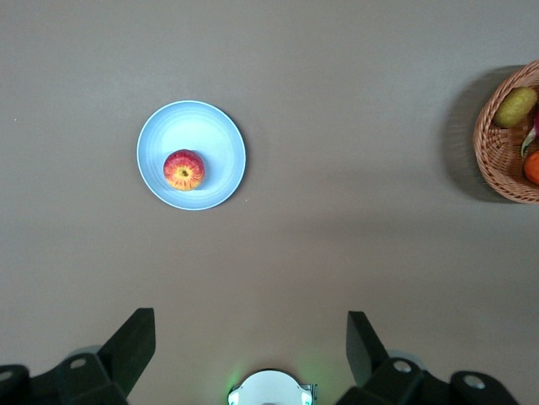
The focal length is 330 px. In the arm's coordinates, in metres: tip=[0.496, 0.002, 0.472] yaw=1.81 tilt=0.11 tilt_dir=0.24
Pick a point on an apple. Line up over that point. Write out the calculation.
Apple: at (184, 172)
Spot straight below the gripper: (266, 190)
Gap right in the image ≈ -0.140 m
Gap up in the image ≈ 0.045 m
Image right, in the arm's axes = (cos(yaw), sin(yaw)) = (cos(1.81), sin(1.81)) = (-0.237, 0.972)
Image up, in the arm's axes = (-sin(yaw), cos(yaw)) = (-0.972, -0.237)
Move = gap right · image right + gap up · image up = -0.140 · (-0.237, 0.972) + 0.045 · (-0.972, -0.237) = (-0.011, -0.147) m
Goal = tip + move = (0.496, 0.002) + (-0.011, -0.147) = (0.485, -0.145) m
Distance to move = √((-0.011)² + (-0.147)²) = 0.147 m
Lined up before the move (within 0.02 m)? 0.147 ≥ 0.02, so no
